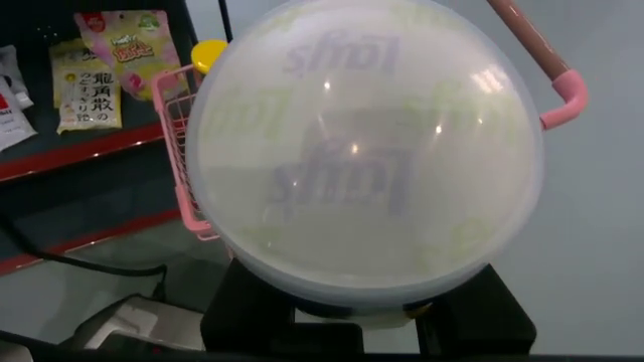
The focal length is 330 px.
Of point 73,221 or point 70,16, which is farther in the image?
point 73,221

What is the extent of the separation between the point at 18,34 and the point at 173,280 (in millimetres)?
789

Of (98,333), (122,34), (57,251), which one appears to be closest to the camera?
(122,34)

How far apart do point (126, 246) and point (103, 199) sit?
0.581 ft

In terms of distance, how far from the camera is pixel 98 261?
3.663ft

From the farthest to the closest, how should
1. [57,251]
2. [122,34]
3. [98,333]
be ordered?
[57,251]
[98,333]
[122,34]

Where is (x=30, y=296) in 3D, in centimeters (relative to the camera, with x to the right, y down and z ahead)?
(-92.0, 35.4, 107.1)

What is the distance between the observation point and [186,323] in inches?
34.93

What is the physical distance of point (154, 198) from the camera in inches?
43.44

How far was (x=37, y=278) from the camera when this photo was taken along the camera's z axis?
1086mm

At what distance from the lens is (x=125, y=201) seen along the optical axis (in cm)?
109.7

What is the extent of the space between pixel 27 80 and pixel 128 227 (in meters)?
0.50

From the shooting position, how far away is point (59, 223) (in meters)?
1.07

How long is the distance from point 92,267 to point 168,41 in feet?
2.73

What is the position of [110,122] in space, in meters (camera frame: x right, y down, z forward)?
(-0.478, -0.144, 0.760)

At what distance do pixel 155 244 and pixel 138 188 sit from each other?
20.3 centimetres

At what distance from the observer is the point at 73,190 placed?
1094 mm

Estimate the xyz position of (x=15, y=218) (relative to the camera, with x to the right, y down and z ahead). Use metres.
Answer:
(-0.958, 0.106, 1.058)

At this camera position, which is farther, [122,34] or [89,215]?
[89,215]

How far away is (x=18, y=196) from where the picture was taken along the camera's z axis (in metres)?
1.07

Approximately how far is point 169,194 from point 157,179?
68 millimetres

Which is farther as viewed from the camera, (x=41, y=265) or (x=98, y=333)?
(x=41, y=265)

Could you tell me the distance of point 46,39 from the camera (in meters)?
0.82
